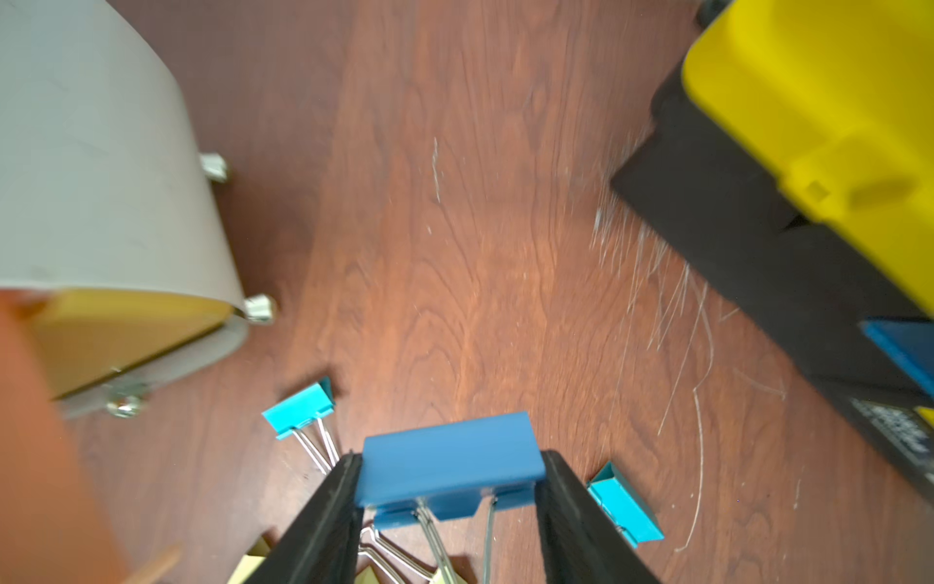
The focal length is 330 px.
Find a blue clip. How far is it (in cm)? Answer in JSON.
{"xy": [449, 465], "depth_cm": 8.3}
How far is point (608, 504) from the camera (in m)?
0.245
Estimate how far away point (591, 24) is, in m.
0.289
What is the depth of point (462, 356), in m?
0.271
